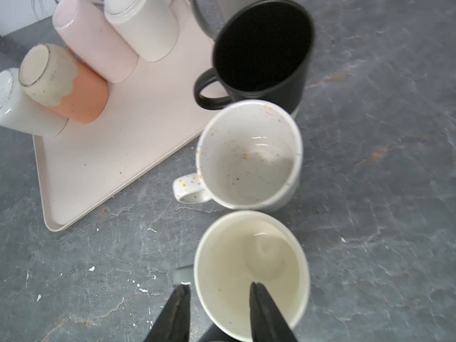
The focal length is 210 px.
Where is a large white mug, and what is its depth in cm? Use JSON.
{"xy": [249, 147], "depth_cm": 26.3}
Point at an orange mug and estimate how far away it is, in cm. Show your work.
Position in the image: (57, 80)
Opposite edges: (50, 108), (76, 59)
Size in pixels = √((76 - 50)² + (108 - 59)²) = 55 px
Real size ≈ 8.3 cm
Distance from the camera = focal length × real size / size in pixels = 210 × 8.3 / 55 = 31.7 cm
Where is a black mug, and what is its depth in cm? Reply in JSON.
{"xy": [264, 42], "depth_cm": 22.4}
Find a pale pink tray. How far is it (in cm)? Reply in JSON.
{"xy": [89, 161], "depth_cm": 36.4}
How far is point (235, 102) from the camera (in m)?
0.20
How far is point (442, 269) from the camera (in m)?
0.19
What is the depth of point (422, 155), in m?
0.21
